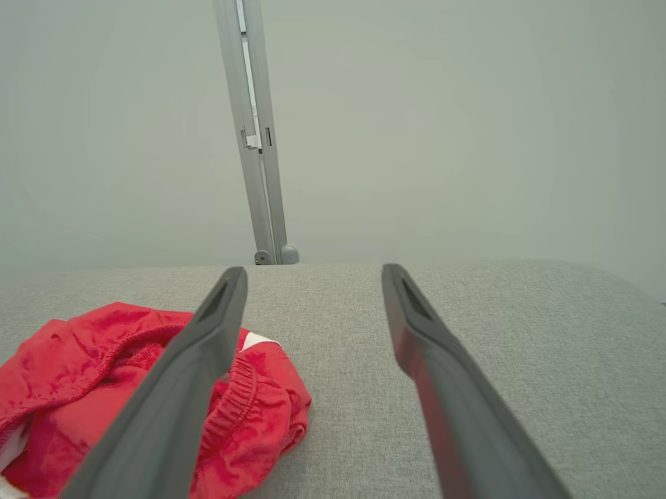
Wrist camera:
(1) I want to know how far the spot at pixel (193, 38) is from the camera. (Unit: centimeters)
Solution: 58.3cm
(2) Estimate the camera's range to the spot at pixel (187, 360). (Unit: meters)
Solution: 0.074m
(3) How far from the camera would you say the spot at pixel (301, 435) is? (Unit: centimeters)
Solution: 21.7cm
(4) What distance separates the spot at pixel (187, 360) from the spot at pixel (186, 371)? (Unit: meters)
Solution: 0.003m
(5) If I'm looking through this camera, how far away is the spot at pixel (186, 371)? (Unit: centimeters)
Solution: 7.2cm
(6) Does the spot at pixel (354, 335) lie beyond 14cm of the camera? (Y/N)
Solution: Y
